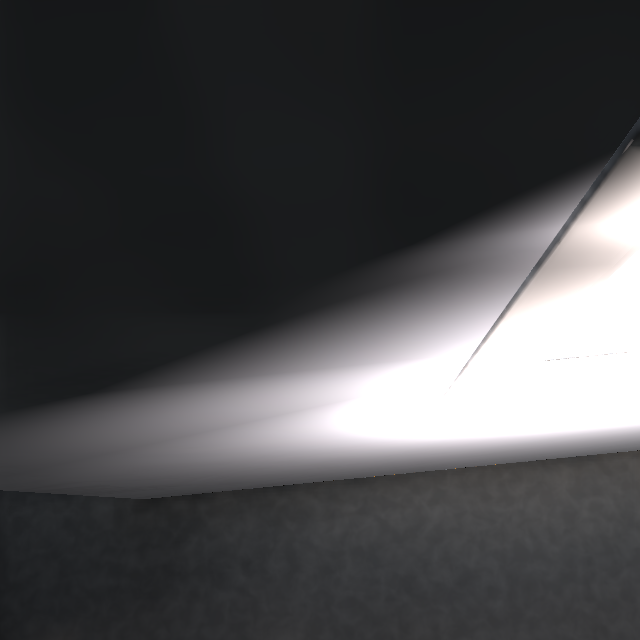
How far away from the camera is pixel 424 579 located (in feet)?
5.882

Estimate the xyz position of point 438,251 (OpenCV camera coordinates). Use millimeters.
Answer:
(52, -30, 260)

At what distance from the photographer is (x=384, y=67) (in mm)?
149

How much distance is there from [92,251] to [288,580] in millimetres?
1791

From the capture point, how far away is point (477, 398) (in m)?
0.640

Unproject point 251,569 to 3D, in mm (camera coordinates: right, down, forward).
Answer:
(-213, 776, 1833)

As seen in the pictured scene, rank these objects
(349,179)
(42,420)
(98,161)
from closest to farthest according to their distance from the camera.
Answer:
(98,161) < (349,179) < (42,420)

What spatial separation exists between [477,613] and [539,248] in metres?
1.781

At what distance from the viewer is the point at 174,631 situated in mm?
1793

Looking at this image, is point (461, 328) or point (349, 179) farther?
point (461, 328)

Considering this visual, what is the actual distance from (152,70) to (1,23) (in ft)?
0.106

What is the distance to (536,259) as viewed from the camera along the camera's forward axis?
0.915ft

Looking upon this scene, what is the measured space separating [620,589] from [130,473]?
1.503 metres

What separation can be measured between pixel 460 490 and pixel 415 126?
1.842 meters

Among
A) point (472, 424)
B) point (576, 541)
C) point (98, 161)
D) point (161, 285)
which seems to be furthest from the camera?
point (576, 541)

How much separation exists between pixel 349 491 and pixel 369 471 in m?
0.290

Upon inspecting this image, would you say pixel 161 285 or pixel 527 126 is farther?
pixel 161 285

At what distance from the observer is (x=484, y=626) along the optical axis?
1743 mm

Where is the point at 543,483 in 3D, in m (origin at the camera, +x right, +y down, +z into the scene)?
(0.703, 0.515, 1.856)

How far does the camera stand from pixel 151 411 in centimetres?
54.2

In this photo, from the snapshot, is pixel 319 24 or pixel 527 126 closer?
pixel 319 24

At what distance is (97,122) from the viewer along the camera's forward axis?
0.158 meters

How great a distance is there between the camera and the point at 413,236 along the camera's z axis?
9.56 inches
